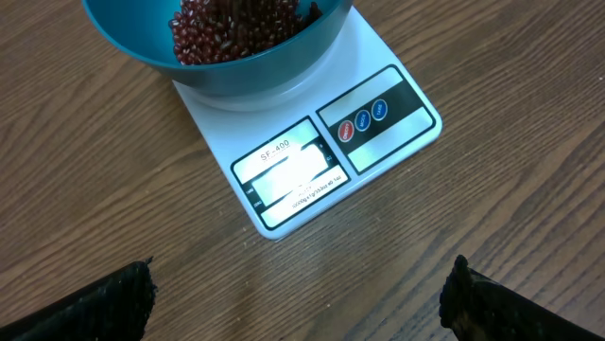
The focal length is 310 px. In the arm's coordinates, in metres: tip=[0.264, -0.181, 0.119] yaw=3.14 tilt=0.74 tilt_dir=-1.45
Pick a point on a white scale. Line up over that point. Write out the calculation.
White scale: at (305, 138)
Where the gripper would land: (323, 268)
Gap right in the image ≈ -0.010 m
Gap up in the image ≈ 0.089 m
Image right, in the arm's axes = (cos(yaw), sin(yaw)) = (cos(3.14), sin(3.14)) = (-1.000, 0.002)
Image up, in the arm's axes = (-sin(yaw), cos(yaw)) = (-0.002, -1.000)
Move = gap right × image right + gap up × image up = -0.010 × (-1.000, 0.002) + 0.089 × (-0.002, -1.000) = (0.010, -0.089) m
Target = tip + move = (0.264, -0.181) + (0.010, -0.089) = (0.274, -0.270) m
Distance to move = √(0.010² + (-0.089)²) = 0.090 m
Lined up already (within 0.02 m)? 0.090 ≥ 0.02, so no
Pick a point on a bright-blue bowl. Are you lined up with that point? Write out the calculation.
Bright-blue bowl: at (130, 20)
Where the gripper would land: (323, 268)
Gap right in the image ≈ -0.118 m
Gap up in the image ≈ 0.154 m
Image right, in the arm's axes = (cos(yaw), sin(yaw)) = (cos(3.14), sin(3.14)) = (-1.000, 0.002)
Image up, in the arm's axes = (-sin(yaw), cos(yaw)) = (-0.002, -1.000)
Move = gap right × image right + gap up × image up = -0.118 × (-1.000, 0.002) + 0.154 × (-0.002, -1.000) = (0.118, -0.154) m
Target = tip + move = (0.264, -0.181) + (0.118, -0.154) = (0.382, -0.335) m
Distance to move = √(0.118² + (-0.154)²) = 0.194 m
Lined up (within 0.02 m)? 0.194 ≥ 0.02, so no
